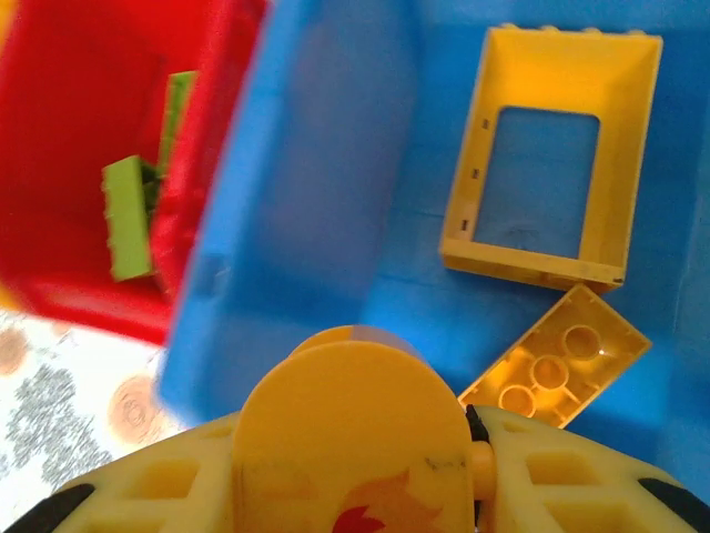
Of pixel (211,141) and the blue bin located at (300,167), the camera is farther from pixel (211,141).
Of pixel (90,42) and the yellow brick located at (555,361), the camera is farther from pixel (90,42).
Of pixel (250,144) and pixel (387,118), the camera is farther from pixel (387,118).
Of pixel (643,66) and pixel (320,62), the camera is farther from pixel (643,66).
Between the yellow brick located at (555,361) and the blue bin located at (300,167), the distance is eleven centimetres.
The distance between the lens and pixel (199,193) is sixteen centimetres.
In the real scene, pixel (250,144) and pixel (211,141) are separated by six centimetres, point to point.
